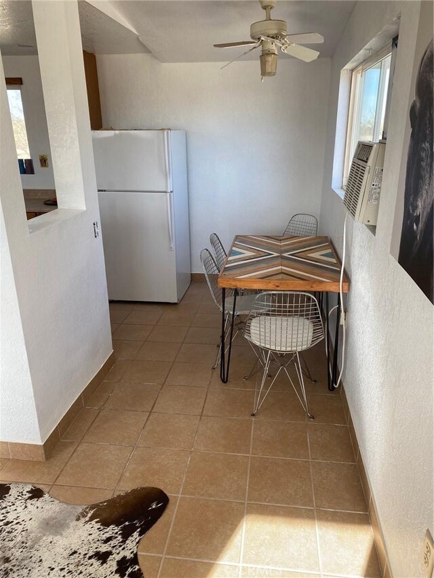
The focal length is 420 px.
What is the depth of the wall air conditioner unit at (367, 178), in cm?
195.7
